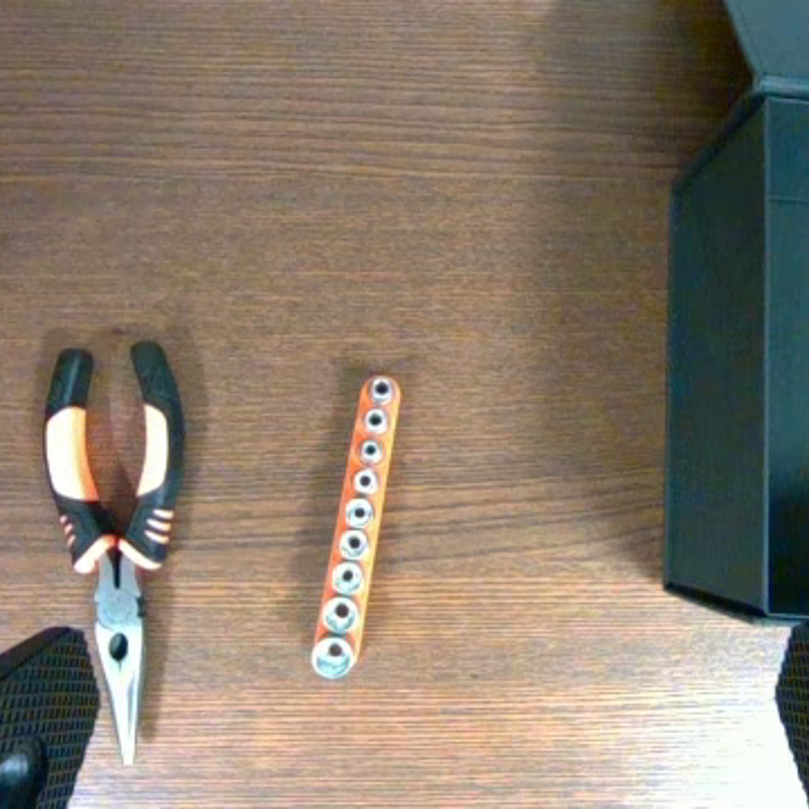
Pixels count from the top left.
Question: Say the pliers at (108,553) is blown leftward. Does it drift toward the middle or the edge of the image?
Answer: the edge

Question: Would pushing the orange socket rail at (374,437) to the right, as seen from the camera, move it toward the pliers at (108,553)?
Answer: no

